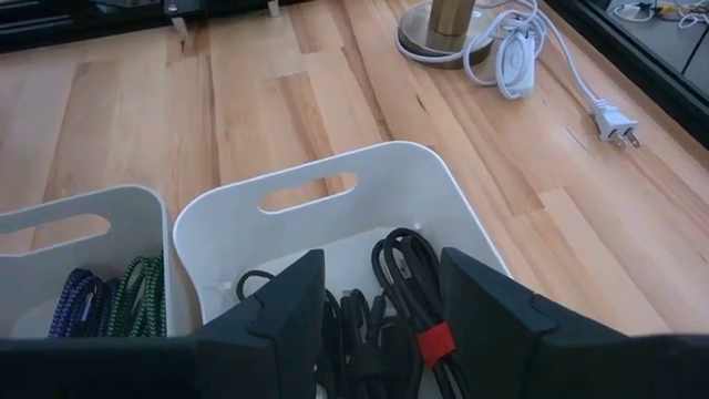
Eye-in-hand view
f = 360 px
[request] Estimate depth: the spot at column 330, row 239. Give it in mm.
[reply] 246 mm
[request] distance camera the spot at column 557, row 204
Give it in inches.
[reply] 10 in
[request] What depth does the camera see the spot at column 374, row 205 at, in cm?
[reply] 23 cm
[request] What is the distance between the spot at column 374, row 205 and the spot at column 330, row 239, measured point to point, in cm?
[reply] 4 cm
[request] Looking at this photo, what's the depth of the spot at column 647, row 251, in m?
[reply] 0.24 m
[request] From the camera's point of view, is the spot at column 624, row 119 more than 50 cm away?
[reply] nope
